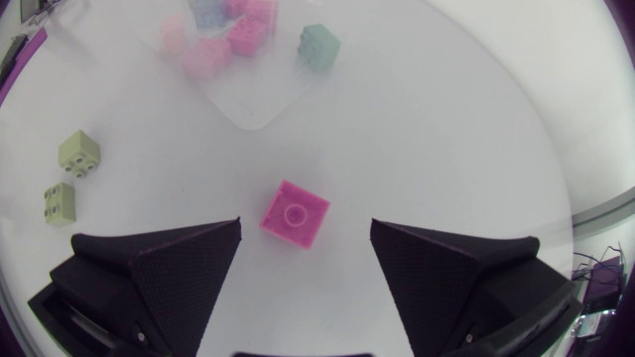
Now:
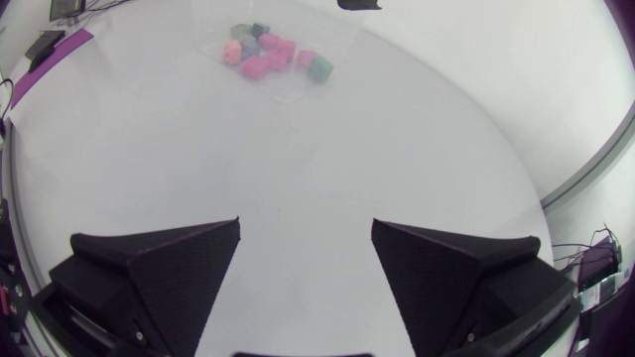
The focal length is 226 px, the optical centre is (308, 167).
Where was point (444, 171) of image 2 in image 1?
[497, 221]
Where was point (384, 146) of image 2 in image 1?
[426, 200]
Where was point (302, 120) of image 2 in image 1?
[283, 166]
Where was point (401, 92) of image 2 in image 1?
[447, 81]
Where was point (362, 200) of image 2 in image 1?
[379, 315]
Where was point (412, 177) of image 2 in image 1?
hidden
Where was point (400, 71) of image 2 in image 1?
[440, 43]
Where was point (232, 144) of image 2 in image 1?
hidden
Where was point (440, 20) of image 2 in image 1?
out of view
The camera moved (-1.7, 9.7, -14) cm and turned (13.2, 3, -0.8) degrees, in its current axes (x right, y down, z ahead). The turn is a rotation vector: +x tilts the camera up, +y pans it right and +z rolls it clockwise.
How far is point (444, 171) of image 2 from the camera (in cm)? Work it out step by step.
Same point in image 1: (497, 221)
Lens distortion: too large to triangulate
Depth by eye: about 31.1 cm
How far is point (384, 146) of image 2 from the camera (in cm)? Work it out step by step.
Same point in image 1: (426, 200)
Lens distortion: too large to triangulate
Depth by eye: about 30.4 cm
